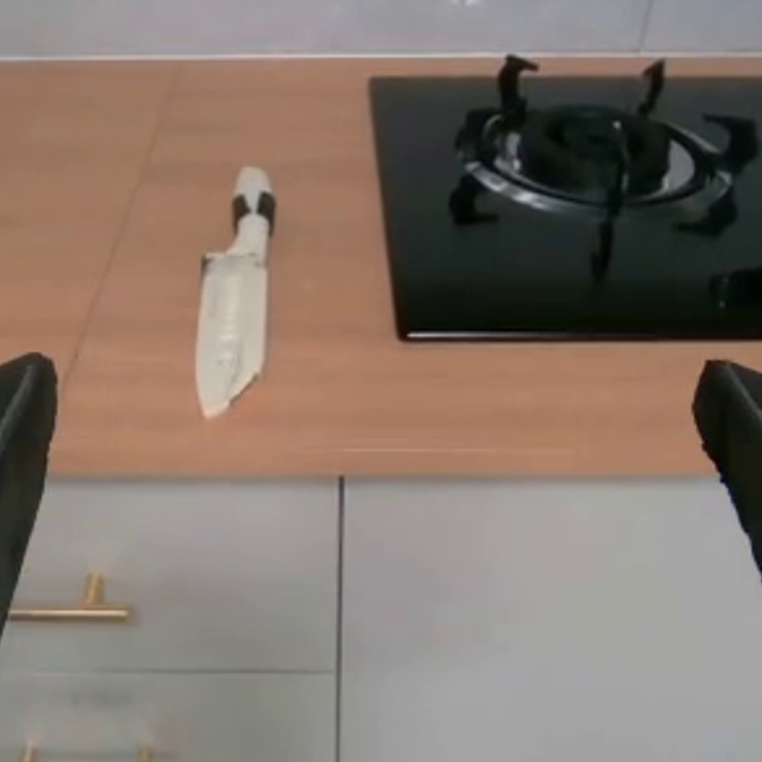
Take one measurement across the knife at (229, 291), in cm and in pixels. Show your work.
Physical size: about 3.6 cm
Edge pixels: (203, 290), (265, 294)
Size in the image = sqrt((265 - 203)^2 + (294 - 290)^2) = 62 px
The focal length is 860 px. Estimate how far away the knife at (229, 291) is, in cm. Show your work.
Depth = focal length * physical size / size in the image = 860 * 3.6 / 62 = 49.9 cm
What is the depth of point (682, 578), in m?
0.49
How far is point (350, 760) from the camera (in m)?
0.68
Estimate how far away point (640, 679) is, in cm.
58.4
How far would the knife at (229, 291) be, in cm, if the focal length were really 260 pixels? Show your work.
Depth = focal length * physical size / size in the image = 260 * 3.6 / 62 = 15.1 cm
